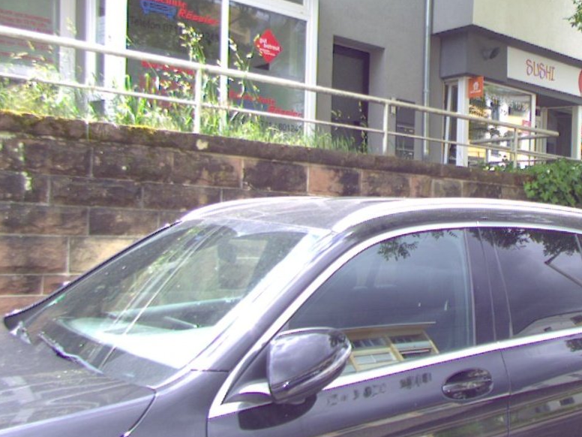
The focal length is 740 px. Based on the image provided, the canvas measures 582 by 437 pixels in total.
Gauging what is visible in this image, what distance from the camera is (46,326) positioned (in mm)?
2723

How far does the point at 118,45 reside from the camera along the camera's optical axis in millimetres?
4575

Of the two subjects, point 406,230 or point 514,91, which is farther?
point 514,91

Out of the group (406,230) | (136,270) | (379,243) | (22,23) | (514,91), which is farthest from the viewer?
(514,91)

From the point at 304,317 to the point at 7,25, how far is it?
7.26ft

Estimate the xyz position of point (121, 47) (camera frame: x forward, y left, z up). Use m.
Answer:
(4.62, 0.98, 0.96)

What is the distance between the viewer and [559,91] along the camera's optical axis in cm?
1301

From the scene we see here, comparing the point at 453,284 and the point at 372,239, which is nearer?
the point at 372,239

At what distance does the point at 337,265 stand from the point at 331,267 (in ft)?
0.16

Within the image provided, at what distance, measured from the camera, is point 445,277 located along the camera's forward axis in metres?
2.71

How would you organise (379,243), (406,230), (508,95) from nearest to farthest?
(379,243) → (406,230) → (508,95)

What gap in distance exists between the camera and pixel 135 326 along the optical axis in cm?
320

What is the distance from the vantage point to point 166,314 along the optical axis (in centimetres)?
329

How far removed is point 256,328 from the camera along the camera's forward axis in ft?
12.2

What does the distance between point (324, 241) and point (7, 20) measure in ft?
9.05

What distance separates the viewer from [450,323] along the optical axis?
3.92m

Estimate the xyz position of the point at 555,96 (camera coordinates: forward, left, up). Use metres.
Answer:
(13.23, -4.85, 2.16)

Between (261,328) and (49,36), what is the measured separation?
6.69 feet

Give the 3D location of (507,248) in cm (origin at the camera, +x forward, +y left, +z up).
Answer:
(268, -80, -10)

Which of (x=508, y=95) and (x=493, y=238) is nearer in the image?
(x=493, y=238)

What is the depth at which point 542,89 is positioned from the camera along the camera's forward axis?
12740 mm

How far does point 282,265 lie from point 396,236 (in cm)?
36

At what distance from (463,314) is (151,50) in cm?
242
